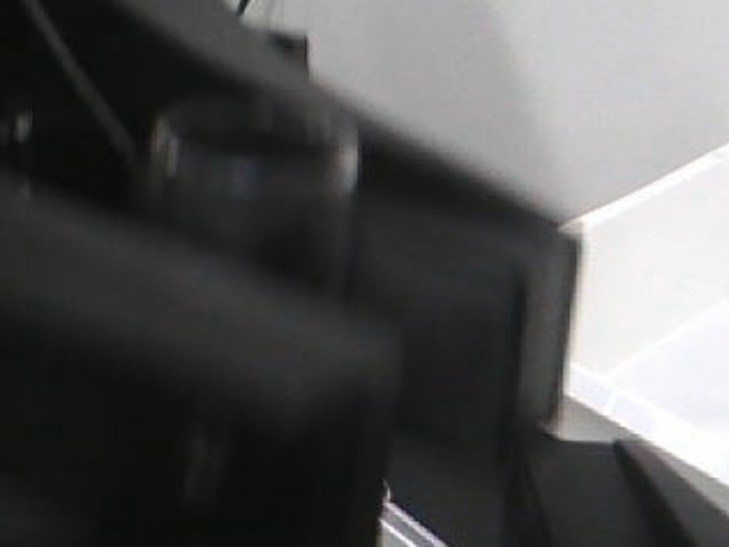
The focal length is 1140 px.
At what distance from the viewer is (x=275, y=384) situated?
79 millimetres

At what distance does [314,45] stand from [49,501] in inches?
37.82

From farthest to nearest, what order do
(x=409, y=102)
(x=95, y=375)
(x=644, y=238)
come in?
1. (x=409, y=102)
2. (x=644, y=238)
3. (x=95, y=375)

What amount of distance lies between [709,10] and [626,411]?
0.928 feet

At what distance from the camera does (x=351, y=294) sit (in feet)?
0.375

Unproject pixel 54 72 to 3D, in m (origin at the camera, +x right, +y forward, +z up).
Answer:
(-0.041, 0.148, 0.026)

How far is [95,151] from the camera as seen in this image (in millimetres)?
147

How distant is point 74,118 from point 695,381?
24.82 inches

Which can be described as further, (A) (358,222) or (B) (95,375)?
(A) (358,222)

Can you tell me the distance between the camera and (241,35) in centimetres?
14.6

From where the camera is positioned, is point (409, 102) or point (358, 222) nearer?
point (358, 222)

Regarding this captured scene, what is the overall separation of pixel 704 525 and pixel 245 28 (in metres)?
0.088

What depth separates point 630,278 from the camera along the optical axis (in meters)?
0.684

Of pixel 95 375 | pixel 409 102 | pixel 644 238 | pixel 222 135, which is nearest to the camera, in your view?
pixel 95 375

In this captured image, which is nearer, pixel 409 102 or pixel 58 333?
pixel 58 333

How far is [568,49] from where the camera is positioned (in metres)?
0.817

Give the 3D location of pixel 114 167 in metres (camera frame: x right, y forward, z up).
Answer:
(-0.032, 0.145, 0.014)

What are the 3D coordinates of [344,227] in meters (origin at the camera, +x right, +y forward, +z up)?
(-0.002, 0.110, 0.004)

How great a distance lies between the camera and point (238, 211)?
10.2cm

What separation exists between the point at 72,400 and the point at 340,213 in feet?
0.118

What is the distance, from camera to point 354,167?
0.127 metres

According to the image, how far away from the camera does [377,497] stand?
8.7 cm
